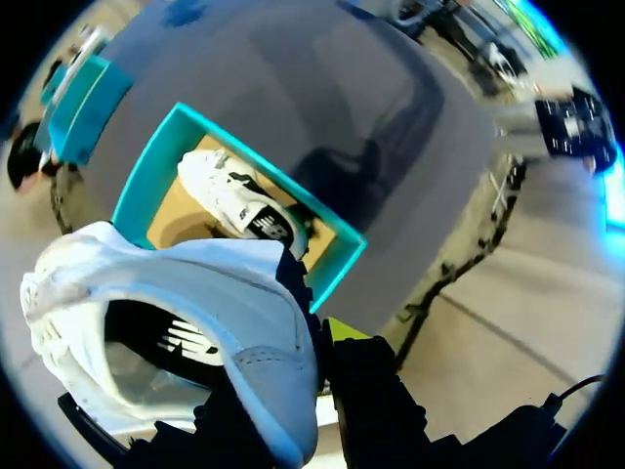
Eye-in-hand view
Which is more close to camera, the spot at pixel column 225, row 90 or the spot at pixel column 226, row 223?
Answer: the spot at pixel column 226, row 223
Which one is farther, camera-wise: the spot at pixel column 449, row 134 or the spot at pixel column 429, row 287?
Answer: the spot at pixel column 429, row 287
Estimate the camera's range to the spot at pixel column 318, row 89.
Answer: about 37.0cm
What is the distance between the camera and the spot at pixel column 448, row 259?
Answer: about 128.1cm
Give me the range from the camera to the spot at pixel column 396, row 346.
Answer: about 135.8cm
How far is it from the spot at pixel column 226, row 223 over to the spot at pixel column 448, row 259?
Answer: about 152.1cm
